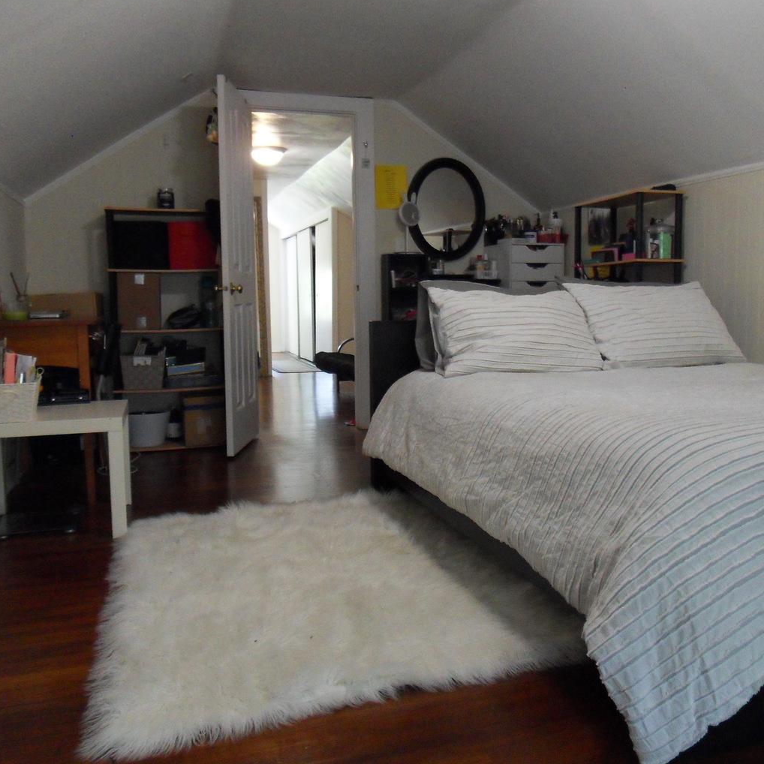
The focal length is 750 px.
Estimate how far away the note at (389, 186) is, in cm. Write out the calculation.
Endpoints: (391, 164), (391, 209)
Actual size ≈ 29.6 cm
Apparent size = 209 − 164 = 45 px
Depth = focal length × actual size ÷ apparent size = 750 × 29.6 ÷ 45 = 493.3 cm
